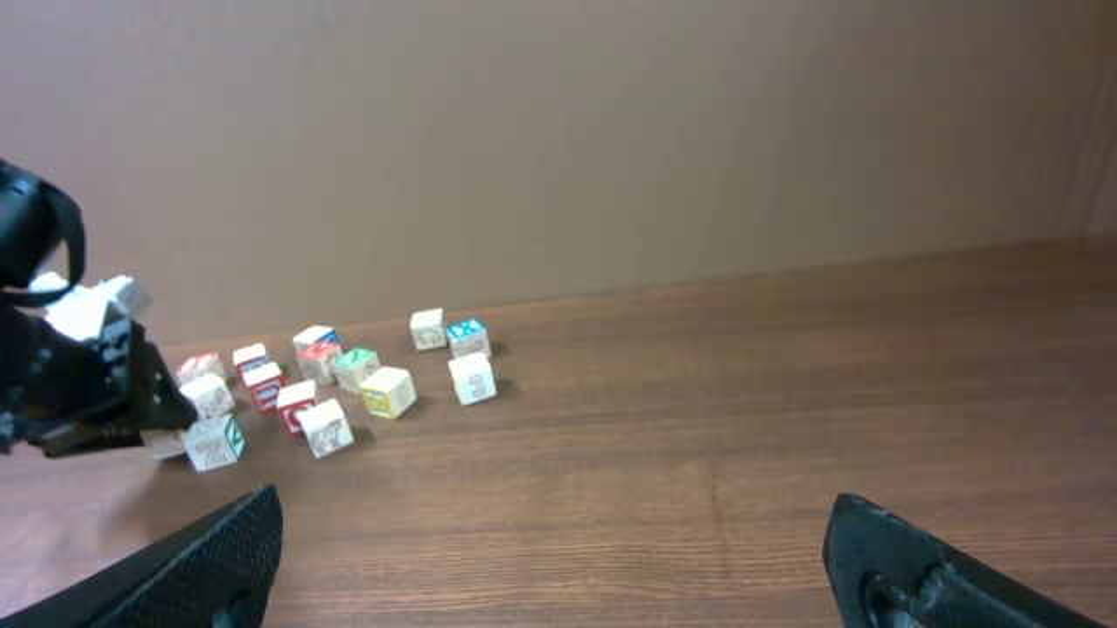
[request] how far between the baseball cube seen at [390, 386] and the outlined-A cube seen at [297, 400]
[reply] ~7.5 centimetres
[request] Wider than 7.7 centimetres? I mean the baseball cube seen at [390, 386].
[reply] No
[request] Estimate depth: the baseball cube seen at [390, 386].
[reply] ~46.2 centimetres
